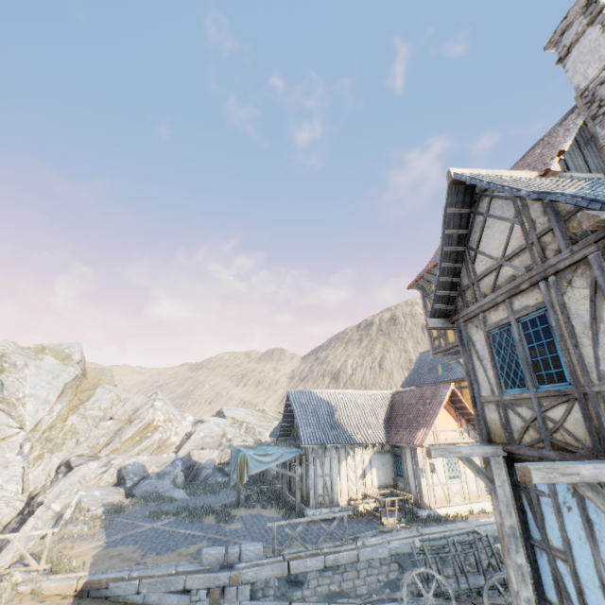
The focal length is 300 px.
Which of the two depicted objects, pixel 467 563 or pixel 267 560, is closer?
pixel 267 560

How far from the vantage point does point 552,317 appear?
504 centimetres

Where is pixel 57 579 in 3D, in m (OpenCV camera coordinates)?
(-7.73, 8.71, 9.53)

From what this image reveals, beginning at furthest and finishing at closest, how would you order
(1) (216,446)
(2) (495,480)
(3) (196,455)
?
1. (1) (216,446)
2. (3) (196,455)
3. (2) (495,480)

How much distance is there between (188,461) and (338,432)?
16.1 meters

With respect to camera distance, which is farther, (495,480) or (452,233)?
(452,233)

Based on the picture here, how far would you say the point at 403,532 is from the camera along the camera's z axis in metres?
12.7

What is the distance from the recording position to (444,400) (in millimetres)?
16172

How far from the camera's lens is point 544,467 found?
3660mm

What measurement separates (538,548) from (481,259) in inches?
224

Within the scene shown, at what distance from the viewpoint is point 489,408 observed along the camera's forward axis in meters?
6.61

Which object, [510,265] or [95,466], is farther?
[95,466]

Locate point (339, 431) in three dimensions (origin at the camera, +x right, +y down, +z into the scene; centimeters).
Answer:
(215, 742, 1739)

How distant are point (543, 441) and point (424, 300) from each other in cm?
772

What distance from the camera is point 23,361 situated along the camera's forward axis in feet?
85.9

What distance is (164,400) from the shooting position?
99.3ft

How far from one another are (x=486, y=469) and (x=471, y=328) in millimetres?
3000

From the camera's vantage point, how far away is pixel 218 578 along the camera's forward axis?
9984 mm

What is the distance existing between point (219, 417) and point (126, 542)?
29.1m

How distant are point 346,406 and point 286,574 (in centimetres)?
989

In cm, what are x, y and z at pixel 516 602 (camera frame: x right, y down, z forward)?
(380, 533, 538)

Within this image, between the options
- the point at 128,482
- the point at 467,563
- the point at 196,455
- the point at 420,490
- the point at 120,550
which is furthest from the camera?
the point at 196,455

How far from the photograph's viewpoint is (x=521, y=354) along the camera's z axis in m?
5.69
